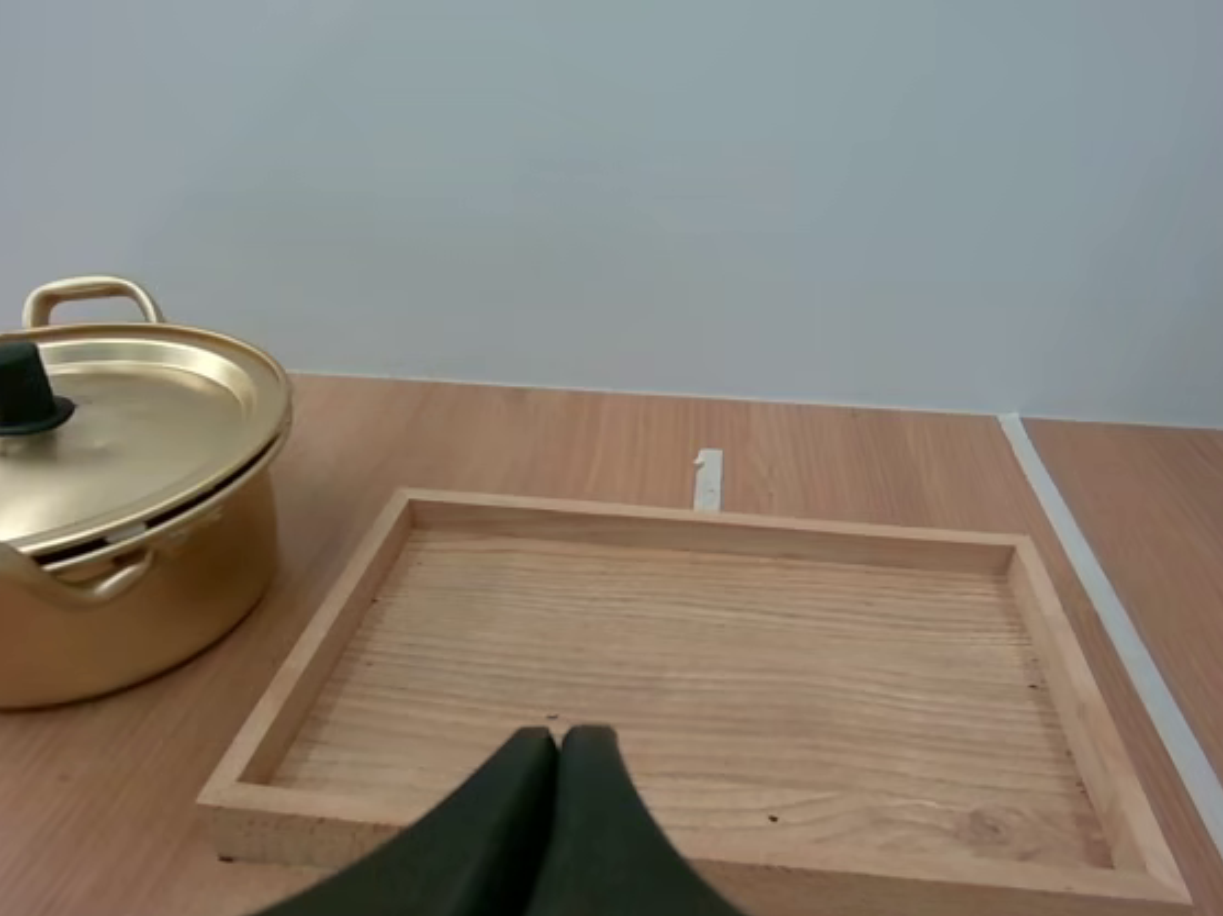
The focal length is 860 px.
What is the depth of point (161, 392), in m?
0.321
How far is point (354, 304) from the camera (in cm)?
47.0
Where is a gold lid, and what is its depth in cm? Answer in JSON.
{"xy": [178, 405], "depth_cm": 31.1}
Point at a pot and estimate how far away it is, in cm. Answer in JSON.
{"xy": [115, 444], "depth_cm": 28.3}
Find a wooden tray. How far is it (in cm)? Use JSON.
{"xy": [861, 719], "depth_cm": 28.0}
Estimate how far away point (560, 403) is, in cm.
47.4
